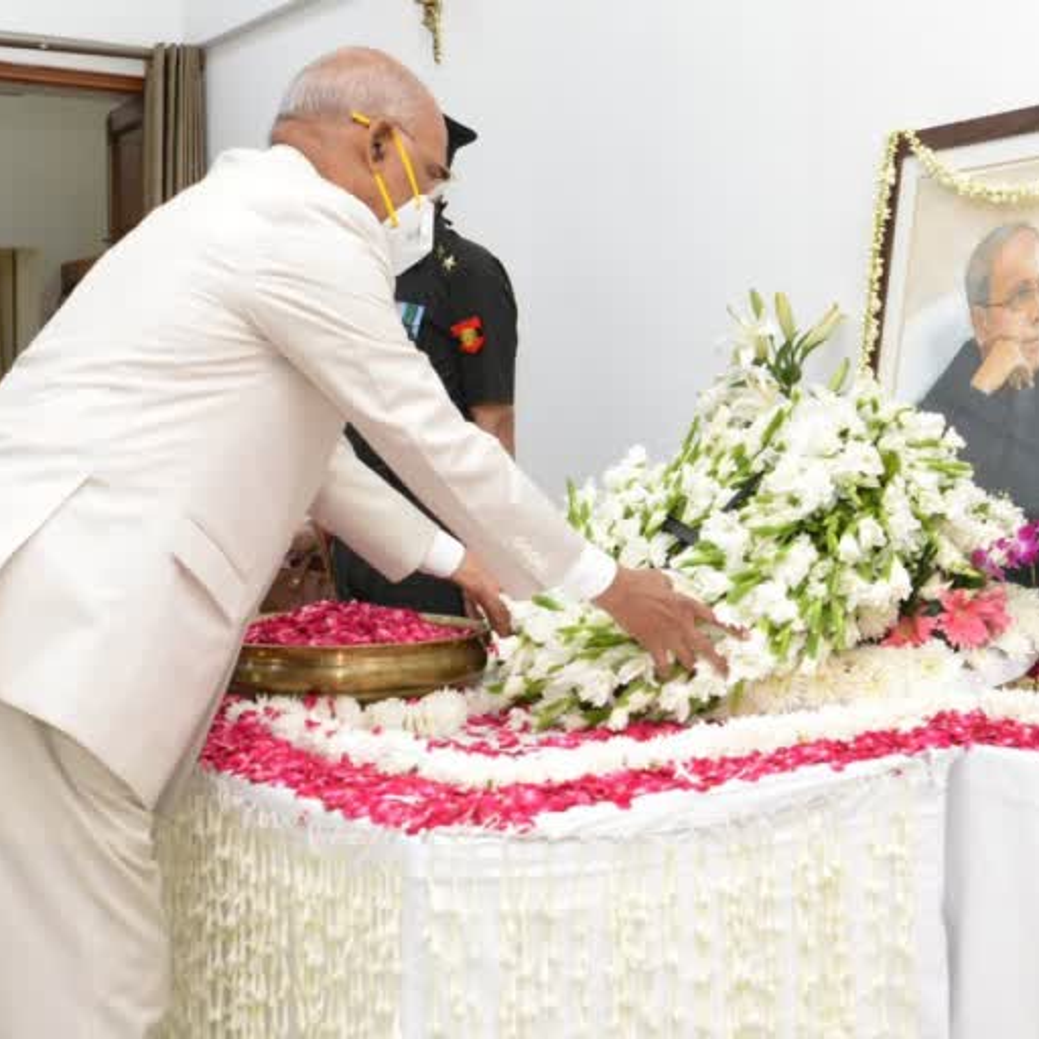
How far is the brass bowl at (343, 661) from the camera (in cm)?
228.3
